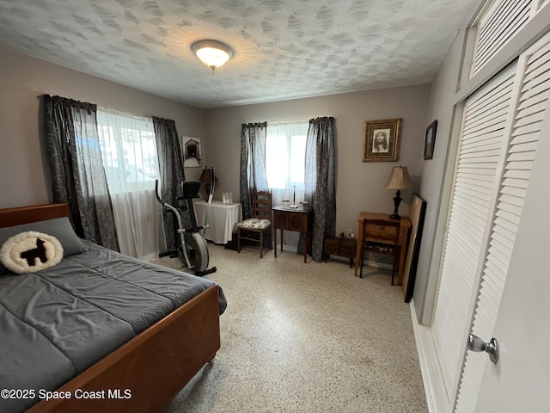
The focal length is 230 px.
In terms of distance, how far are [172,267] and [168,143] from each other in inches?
71.9

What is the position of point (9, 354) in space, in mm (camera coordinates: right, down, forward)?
(-1134, 632, 959)

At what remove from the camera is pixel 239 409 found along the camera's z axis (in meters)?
1.36

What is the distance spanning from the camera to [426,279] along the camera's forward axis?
190 centimetres

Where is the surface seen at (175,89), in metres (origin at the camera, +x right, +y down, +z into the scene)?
(-1.33, -1.57, 3.01)

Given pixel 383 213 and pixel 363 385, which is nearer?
pixel 363 385

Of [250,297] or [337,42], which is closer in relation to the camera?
[337,42]

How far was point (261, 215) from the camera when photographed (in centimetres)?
381

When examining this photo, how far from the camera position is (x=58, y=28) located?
1.67 meters

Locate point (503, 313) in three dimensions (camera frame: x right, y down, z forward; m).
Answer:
(0.64, 0.30, 0.63)

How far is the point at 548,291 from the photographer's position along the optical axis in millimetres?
467

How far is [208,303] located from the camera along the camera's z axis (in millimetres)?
1536

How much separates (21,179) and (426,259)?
3767 mm

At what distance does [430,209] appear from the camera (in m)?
1.96

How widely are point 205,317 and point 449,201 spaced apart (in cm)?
196

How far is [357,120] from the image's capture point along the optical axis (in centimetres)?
305

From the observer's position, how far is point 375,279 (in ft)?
9.42

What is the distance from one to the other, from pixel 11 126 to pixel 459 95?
3673 millimetres

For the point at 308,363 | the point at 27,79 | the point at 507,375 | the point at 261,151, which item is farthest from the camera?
the point at 261,151

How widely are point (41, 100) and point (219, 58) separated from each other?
1.85m

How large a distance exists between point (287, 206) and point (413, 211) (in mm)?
1712

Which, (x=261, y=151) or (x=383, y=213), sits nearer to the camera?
(x=383, y=213)

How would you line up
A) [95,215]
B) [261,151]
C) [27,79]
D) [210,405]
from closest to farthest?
[210,405] < [27,79] < [95,215] < [261,151]
